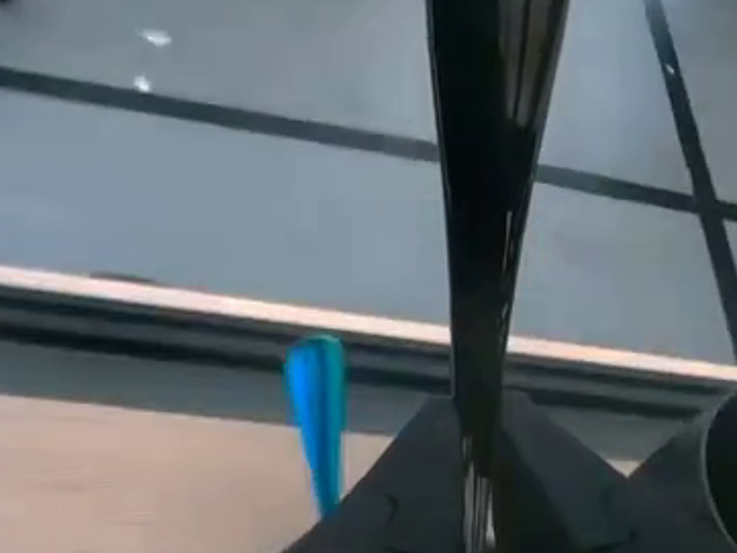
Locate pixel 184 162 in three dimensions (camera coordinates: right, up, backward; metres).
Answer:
(-0.386, 0.240, -1.438)

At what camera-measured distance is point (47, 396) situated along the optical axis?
0.310 metres

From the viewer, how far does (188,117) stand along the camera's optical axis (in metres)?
1.512

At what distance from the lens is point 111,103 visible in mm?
1504

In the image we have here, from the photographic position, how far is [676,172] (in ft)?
5.565

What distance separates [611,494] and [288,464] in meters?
0.255

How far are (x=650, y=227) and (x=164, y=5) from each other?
1.323 meters

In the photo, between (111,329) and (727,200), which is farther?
(727,200)

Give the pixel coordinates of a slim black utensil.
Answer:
(493, 123)

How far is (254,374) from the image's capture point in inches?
13.00

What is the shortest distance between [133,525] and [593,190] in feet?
4.980

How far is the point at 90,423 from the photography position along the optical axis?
0.306 metres

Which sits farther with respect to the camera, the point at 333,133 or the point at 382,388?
the point at 333,133

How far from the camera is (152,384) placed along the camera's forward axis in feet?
1.050

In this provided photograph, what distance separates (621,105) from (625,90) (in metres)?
0.067

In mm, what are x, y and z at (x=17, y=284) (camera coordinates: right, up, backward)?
(-167, -4, -326)

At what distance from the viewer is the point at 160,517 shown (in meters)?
0.285

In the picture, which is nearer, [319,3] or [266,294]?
[266,294]
